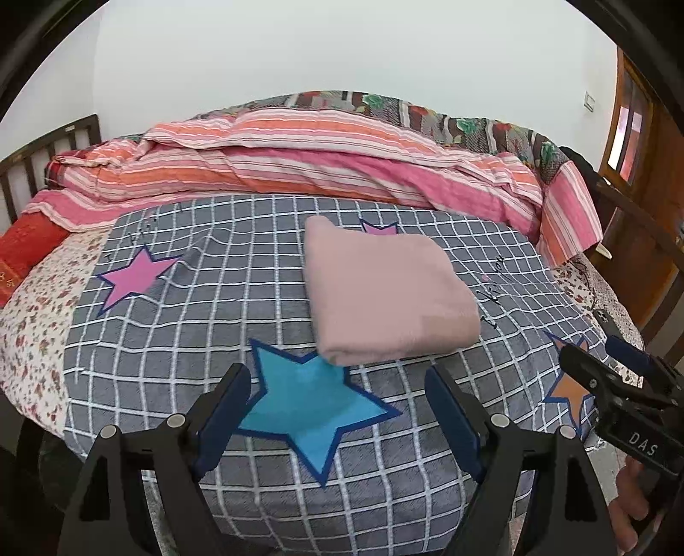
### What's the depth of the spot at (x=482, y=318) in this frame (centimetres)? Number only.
34.2

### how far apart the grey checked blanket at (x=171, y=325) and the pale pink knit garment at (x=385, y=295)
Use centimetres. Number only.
26.2

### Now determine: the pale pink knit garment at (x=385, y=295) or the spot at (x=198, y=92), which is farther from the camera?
spot at (x=198, y=92)

